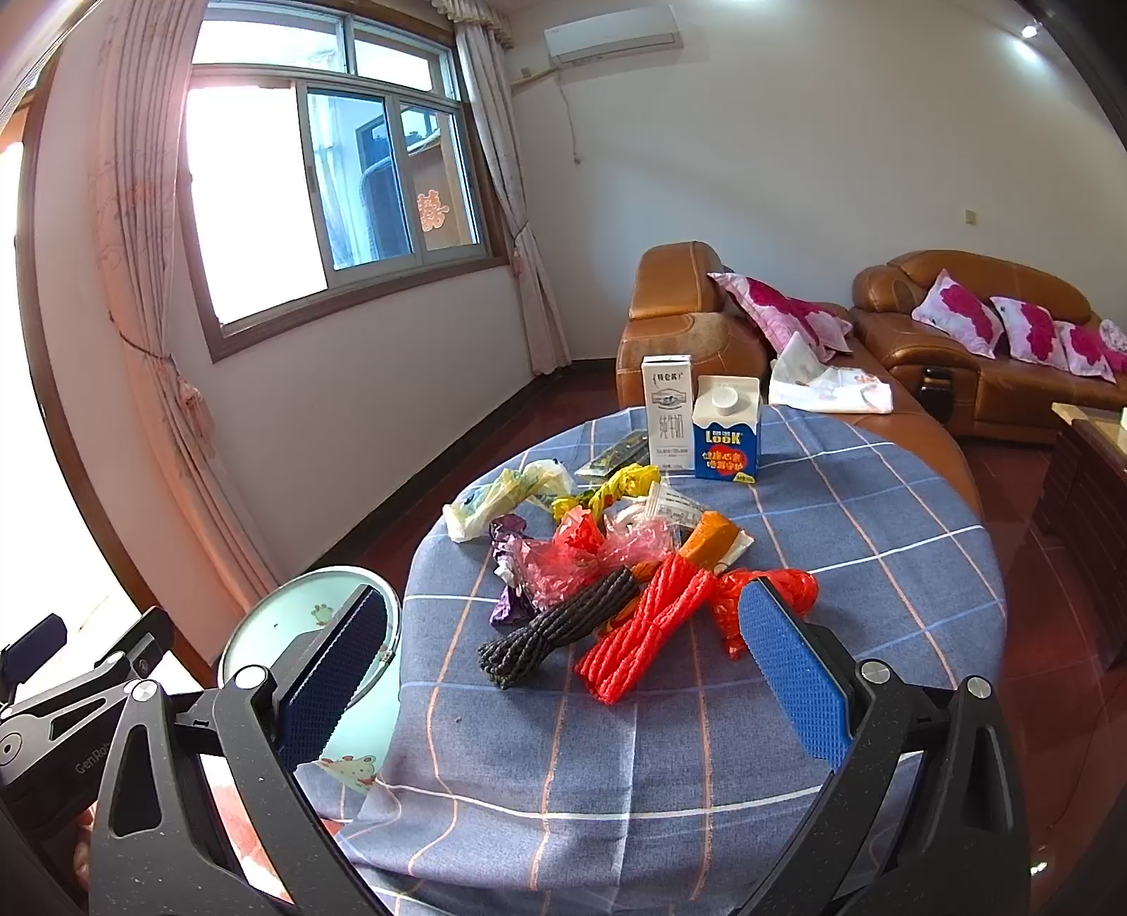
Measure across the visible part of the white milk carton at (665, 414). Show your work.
True size ≈ 5.1 cm
Edges: (647, 416), (692, 413)
Size in pixels = √((692 - 647)² + (416 - 413)²) = 45 px
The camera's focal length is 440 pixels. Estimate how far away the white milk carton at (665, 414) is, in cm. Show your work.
Depth = focal length · true size / size in pixels = 440 · 5.1 / 45 = 49.9 cm
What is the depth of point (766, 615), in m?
0.09
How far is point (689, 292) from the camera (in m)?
1.35
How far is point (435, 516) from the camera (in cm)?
170.5
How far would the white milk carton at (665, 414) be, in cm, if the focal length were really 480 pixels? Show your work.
Depth = focal length · true size / size in pixels = 480 · 5.1 / 45 = 54.4 cm
